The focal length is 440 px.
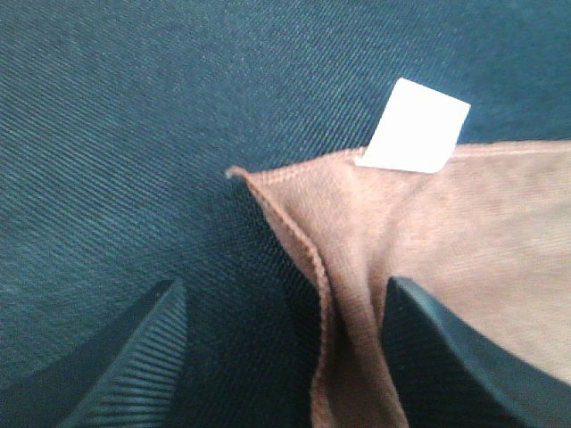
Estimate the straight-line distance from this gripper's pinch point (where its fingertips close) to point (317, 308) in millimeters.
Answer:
25

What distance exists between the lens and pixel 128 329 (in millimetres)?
89

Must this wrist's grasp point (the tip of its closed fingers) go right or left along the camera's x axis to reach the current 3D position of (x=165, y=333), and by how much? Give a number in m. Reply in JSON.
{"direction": "left", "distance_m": 0.027}

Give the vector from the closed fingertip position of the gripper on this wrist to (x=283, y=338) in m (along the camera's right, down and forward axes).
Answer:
(0.000, 0.013, 0.017)

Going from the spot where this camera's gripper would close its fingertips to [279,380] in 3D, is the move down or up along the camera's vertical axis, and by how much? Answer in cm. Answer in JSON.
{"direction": "down", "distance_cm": 2.4}

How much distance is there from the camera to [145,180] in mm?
160

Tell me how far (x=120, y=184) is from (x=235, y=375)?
0.08m

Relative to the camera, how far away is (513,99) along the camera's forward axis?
7.34 inches

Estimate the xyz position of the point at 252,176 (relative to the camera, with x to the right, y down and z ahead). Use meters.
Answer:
(-0.011, -0.006, 0.159)

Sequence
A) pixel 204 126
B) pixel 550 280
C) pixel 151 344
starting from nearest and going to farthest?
1. pixel 151 344
2. pixel 550 280
3. pixel 204 126

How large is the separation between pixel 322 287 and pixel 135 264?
0.204 feet

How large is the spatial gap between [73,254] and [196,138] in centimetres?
5.9

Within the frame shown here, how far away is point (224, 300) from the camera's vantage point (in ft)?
0.47

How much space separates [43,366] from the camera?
129 mm

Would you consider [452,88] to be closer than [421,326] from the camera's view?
No

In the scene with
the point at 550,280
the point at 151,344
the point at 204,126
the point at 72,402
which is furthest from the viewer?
the point at 204,126

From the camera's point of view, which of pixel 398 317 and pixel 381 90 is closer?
pixel 398 317

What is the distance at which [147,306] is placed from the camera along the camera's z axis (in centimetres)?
9.9

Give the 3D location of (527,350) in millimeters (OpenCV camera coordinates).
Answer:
(75, 48, 137)

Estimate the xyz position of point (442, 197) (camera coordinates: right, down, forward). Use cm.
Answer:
(5.8, 0.1, 16.1)

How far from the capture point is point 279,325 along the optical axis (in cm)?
13.9

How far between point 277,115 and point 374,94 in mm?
41

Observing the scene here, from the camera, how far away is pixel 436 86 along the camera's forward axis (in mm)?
186

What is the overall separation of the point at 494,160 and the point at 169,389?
13.9cm

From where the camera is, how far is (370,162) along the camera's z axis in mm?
166

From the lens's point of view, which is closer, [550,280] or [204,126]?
[550,280]

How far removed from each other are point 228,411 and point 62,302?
0.06 metres
